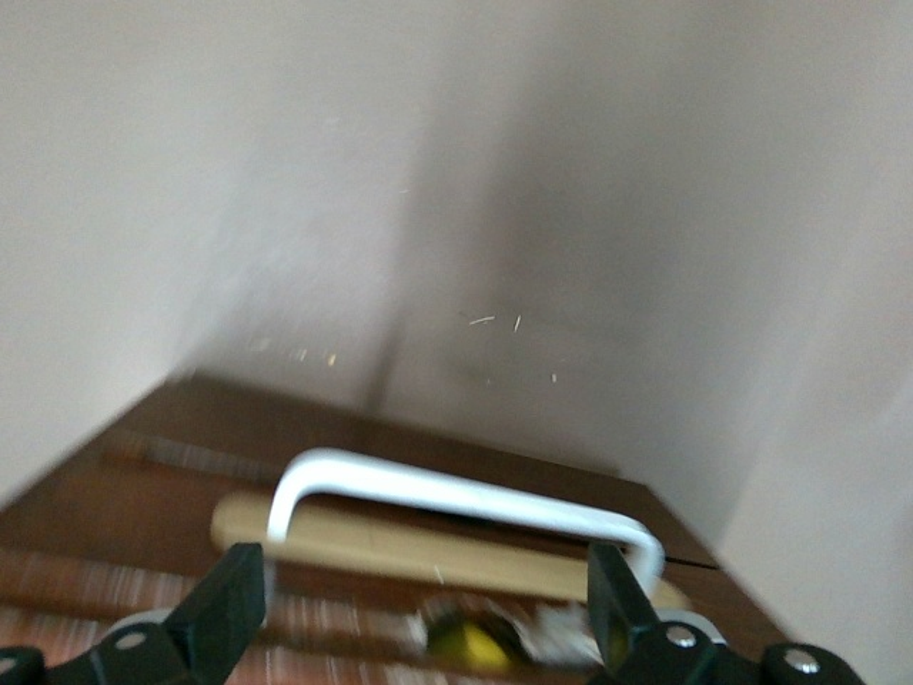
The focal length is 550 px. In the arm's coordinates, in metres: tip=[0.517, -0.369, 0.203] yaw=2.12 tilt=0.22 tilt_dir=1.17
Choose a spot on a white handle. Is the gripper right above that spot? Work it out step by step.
White handle: pixel (324, 470)
Going straight down, the gripper lands at: (416, 467)
Gap right in the image ≈ -0.035 m
Gap up in the image ≈ 0.003 m
Image right, in the arm's axes = (cos(yaw), sin(yaw)) = (cos(2.12), sin(2.12)) = (-0.522, 0.853)
Image up, in the arm's axes = (-sin(yaw), cos(yaw)) = (-0.853, -0.522)
Move = gap right × image right + gap up × image up = -0.035 × (-0.522, 0.853) + 0.003 × (-0.853, -0.522) = (0.016, -0.031) m
Target = tip + move = (0.517, -0.369) + (0.016, -0.031) = (0.533, -0.400) m
Length of the move = √(0.016² + (-0.031)²) = 0.035 m
Lined up (within 0.02 m)? 0.035 ≥ 0.02, so no
